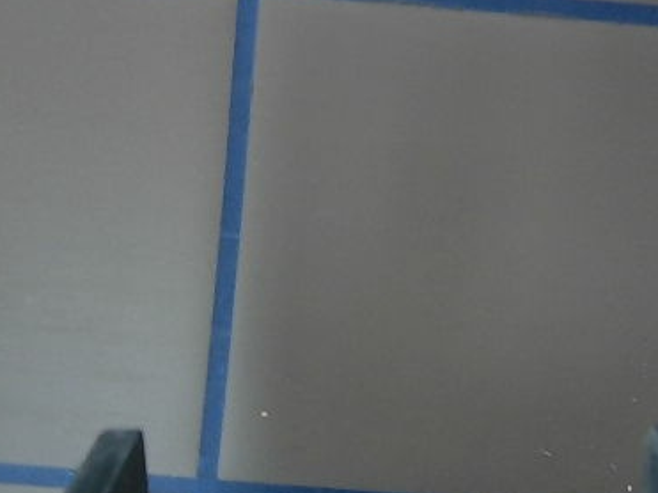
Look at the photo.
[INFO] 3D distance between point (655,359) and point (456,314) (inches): 3.8
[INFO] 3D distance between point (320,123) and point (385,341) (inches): 4.2
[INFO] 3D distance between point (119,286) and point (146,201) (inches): 1.6
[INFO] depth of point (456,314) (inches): 15.4
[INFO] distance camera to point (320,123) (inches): 15.1
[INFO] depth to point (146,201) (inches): 15.2
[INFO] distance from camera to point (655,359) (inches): 15.5
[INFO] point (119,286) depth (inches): 15.3
